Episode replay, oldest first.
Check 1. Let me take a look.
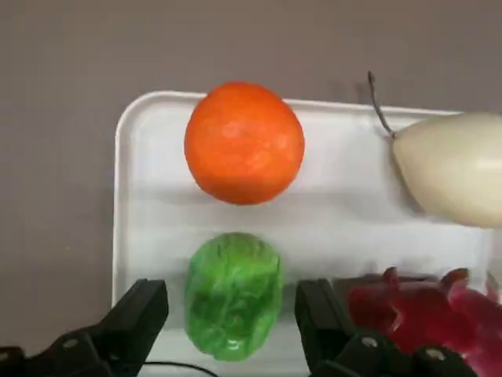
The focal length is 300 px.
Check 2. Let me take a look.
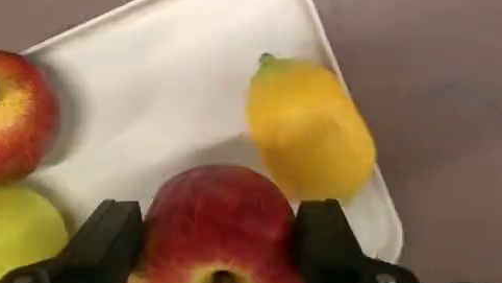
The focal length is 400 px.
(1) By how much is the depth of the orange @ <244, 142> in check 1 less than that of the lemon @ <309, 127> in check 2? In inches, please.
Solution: 1.5 in
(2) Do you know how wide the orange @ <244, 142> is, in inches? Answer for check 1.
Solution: 2.7 in
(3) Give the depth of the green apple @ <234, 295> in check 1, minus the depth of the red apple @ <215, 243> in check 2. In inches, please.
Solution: 1.7 in
